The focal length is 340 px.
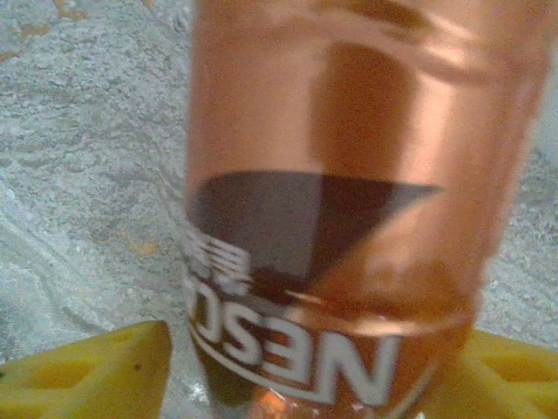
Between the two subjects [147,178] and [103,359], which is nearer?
[103,359]

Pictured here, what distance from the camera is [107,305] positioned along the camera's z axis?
0.103 m

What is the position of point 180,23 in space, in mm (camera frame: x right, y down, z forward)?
(-28, -51, 93)

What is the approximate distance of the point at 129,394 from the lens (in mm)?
72

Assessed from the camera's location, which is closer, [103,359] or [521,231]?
[103,359]

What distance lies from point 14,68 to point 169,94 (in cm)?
4.4

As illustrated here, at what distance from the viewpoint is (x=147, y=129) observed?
0.318 ft

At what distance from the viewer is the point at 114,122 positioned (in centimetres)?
9.7

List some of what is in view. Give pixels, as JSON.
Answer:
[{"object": "orange bottle", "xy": [349, 175]}]

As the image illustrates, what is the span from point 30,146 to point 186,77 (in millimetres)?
49

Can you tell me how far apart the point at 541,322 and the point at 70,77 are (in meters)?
0.159

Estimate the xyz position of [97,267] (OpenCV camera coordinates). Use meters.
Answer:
(-0.056, 0.017, 0.102)

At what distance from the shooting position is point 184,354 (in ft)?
0.347

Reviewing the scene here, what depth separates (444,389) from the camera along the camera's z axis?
0.244ft

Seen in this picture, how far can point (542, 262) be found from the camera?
103 millimetres

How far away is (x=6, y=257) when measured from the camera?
0.332 ft

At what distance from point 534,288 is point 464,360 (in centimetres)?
5.6
